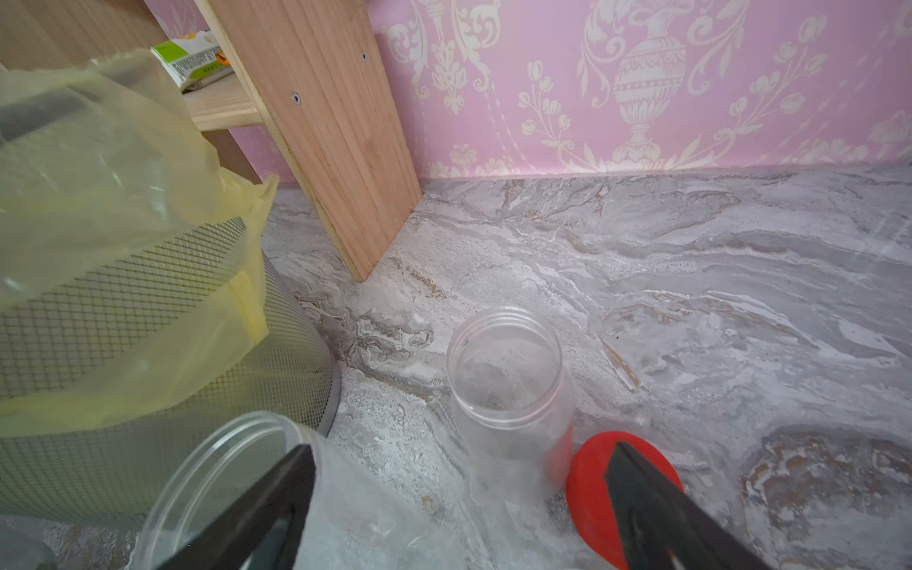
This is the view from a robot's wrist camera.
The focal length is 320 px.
How far from the tips of my gripper is the red lid at <588, 473>?
approximately 158 mm
